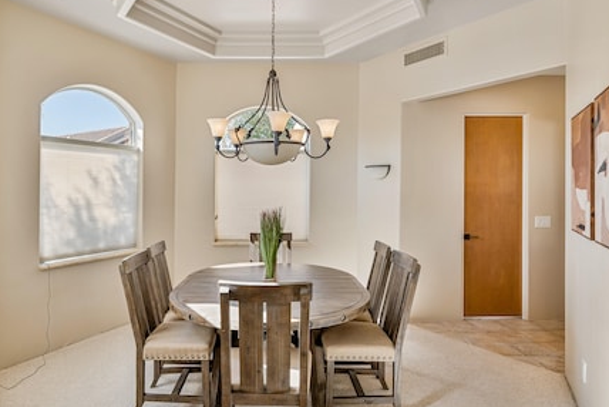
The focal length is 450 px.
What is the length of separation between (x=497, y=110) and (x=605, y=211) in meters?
2.87

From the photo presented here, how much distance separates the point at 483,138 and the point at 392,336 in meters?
2.89

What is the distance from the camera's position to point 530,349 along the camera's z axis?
164 inches

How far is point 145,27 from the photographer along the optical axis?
145 inches

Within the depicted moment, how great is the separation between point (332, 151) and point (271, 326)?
3.17m

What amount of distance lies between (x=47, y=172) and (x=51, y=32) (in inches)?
46.3

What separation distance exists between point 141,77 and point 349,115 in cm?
226

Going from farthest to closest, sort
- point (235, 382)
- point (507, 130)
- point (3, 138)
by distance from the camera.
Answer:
point (507, 130) > point (3, 138) > point (235, 382)

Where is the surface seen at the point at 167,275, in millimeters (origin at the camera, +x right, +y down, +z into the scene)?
(-1114, 578, 3576)

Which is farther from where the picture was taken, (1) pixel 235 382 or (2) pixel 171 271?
(2) pixel 171 271

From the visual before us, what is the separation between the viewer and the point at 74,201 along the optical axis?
3869 millimetres

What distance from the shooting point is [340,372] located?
129 inches

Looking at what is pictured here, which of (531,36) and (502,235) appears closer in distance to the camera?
(531,36)

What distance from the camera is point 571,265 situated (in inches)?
127

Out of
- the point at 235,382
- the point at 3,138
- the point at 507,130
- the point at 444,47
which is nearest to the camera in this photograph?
the point at 235,382

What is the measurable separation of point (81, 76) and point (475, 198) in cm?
411

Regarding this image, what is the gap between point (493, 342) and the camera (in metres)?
4.31

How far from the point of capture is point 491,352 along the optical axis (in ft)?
13.3

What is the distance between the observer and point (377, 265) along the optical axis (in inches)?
146

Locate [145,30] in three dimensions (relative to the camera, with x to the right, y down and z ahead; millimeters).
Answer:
(-1411, -1534, 3853)

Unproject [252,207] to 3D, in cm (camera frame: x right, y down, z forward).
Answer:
(-60, 4, 508)

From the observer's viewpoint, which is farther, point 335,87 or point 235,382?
point 335,87

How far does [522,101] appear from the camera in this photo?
4925 millimetres
